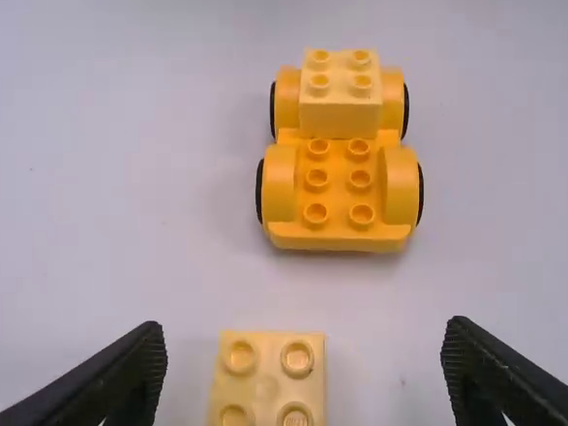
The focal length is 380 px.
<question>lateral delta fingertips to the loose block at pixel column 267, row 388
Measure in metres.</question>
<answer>left 0.010 m</answer>
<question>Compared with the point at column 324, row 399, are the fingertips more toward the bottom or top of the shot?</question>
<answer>top</answer>
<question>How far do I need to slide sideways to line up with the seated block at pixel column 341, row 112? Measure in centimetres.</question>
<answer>right 1.4 cm</answer>
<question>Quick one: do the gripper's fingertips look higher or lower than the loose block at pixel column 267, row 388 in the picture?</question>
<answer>higher</answer>
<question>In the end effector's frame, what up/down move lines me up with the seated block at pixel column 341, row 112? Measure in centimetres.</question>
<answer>up 4.0 cm</answer>
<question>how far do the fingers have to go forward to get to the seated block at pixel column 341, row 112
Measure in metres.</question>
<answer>approx. 0.077 m</answer>
